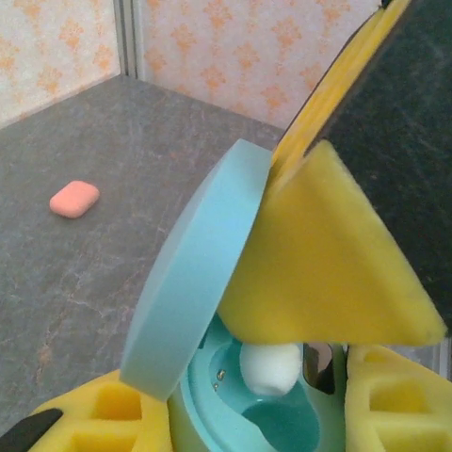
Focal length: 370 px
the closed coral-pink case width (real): 60 millimetres.
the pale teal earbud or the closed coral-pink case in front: The pale teal earbud.
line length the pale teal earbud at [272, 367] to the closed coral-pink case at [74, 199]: 473 millimetres.
